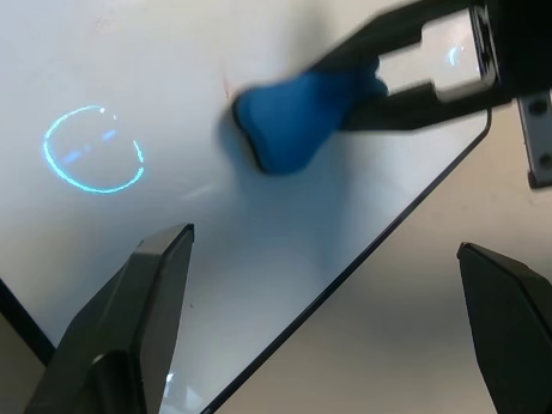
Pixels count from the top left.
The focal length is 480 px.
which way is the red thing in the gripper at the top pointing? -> The thing held there is blue, not red, and it points down and to the left.
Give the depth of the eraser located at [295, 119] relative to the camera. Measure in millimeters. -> 209
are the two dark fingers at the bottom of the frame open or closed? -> open, wide apart
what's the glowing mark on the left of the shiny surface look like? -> It's a bright cyan ring with a few gaps in it.
